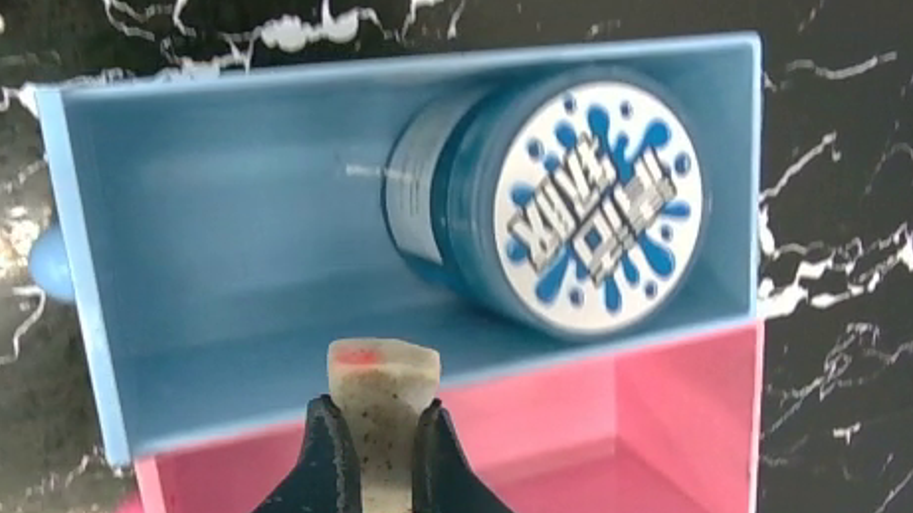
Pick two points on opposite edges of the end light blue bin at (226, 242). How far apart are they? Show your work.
Actual size: about 17.9 cm
Opposite edges: (39, 279), (755, 217)
Size in pixels = sqrt((755 - 39)^2 + (279 - 217)^2) = 719 px
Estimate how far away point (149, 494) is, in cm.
16.4
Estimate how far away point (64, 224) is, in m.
0.14
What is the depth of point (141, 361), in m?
0.22
